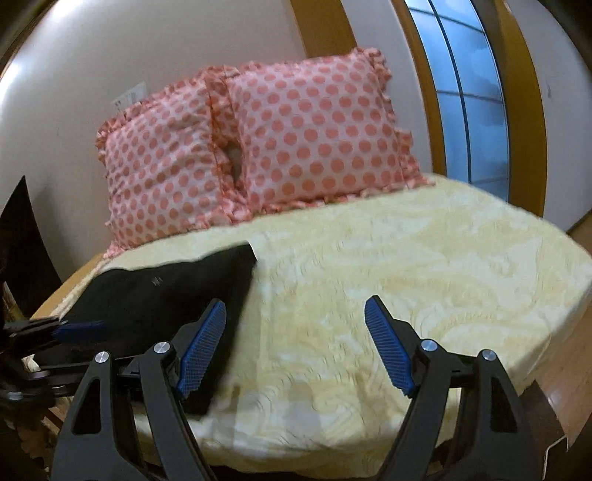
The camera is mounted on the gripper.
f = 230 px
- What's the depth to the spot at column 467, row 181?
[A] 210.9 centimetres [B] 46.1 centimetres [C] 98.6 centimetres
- [C]
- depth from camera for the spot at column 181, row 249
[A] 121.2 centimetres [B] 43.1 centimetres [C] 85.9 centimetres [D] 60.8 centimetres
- [B]
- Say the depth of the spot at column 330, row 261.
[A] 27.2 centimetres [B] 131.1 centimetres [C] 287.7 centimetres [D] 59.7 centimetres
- [A]
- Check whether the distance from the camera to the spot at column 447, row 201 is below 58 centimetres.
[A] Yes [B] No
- [A]
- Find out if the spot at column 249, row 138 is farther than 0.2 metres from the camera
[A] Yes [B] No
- [A]
